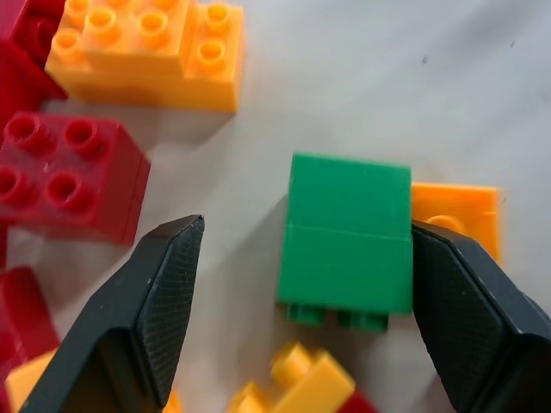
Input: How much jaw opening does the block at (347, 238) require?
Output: approximately 1.3 inches
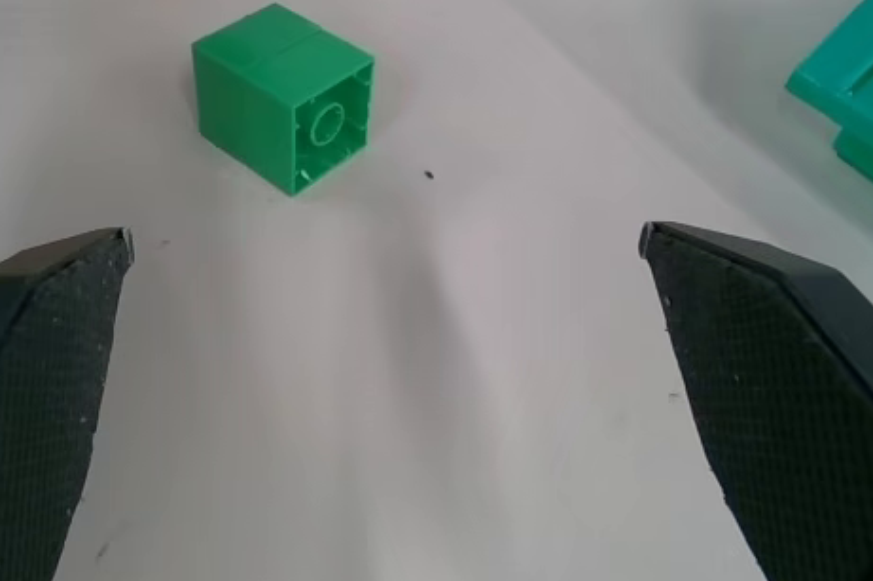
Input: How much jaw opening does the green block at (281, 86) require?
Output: approximately 2.1 inches
